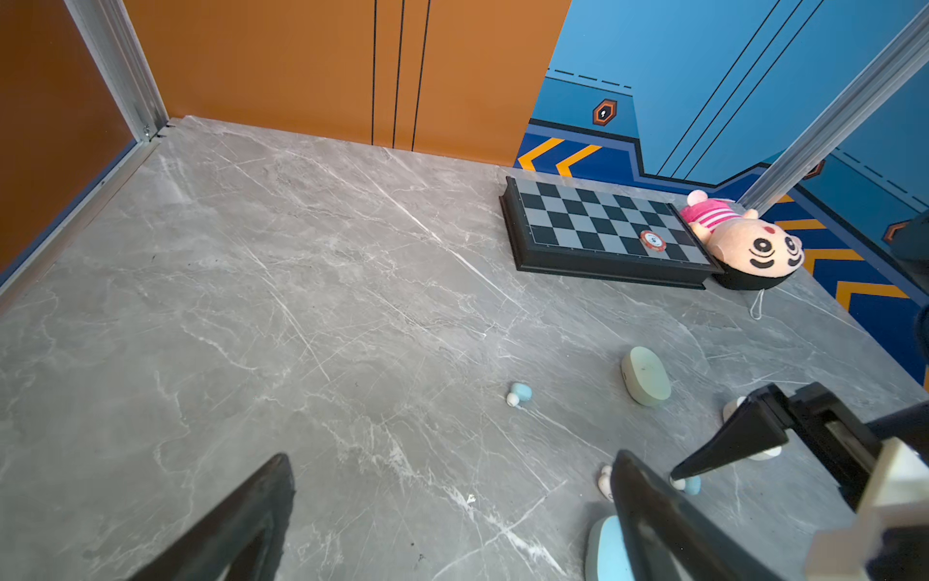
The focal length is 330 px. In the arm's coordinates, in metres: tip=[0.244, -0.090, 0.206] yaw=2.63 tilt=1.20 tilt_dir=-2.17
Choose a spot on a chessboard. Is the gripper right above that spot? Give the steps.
Chessboard: pixel (578, 233)
Where the gripper would land: (390, 546)
Error right in the picture ≈ 0.227 m
Error up in the picture ≈ 0.336 m
Picture right, in the arm's axes = (cos(yaw), sin(yaw)) = (cos(2.63), sin(2.63)) = (-0.872, 0.490)
Picture up, in the arm's axes = (-sin(yaw), cos(yaw)) = (-0.490, -0.872)
Move = error right × picture right + error up × picture up = 0.227 × (-0.872, 0.490) + 0.336 × (-0.490, -0.872) = (-0.363, -0.182) m
Goal = tip + move = (0.244, -0.090) + (-0.363, -0.182) = (-0.119, -0.272) m
Length of the move = √((-0.363)² + (-0.182)²) = 0.406 m
Lined up (within 0.02 m)? 0.406 ≥ 0.02, so no
